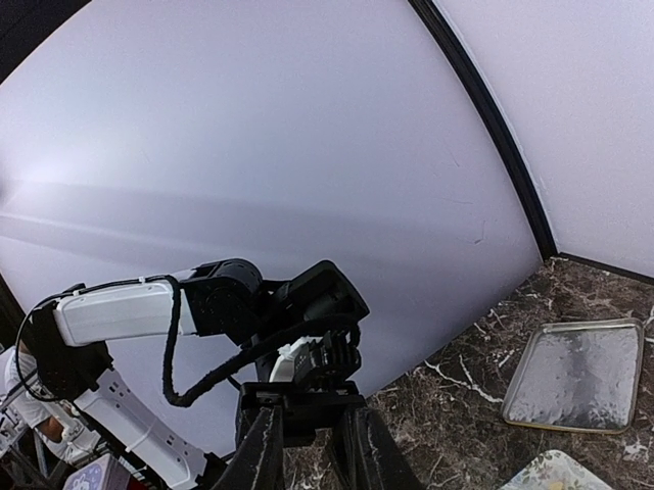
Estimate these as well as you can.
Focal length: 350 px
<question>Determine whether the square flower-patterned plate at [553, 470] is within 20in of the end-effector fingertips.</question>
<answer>Yes.</answer>
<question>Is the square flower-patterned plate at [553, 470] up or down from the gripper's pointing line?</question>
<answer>Down.</answer>
